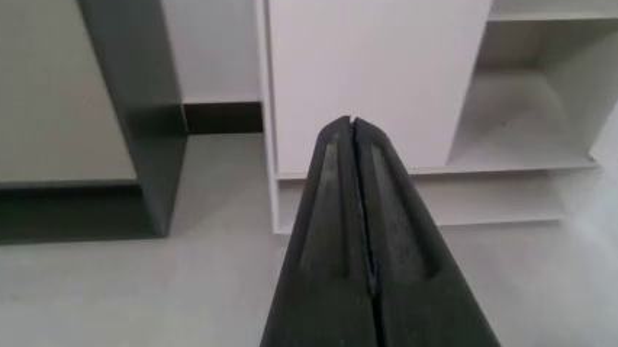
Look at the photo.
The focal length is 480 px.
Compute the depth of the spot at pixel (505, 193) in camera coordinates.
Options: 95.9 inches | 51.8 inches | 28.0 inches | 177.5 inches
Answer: 28.0 inches
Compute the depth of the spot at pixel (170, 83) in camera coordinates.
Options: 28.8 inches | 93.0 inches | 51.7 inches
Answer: 28.8 inches
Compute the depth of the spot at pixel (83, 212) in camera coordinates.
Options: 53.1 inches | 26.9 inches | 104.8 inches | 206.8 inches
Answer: 26.9 inches
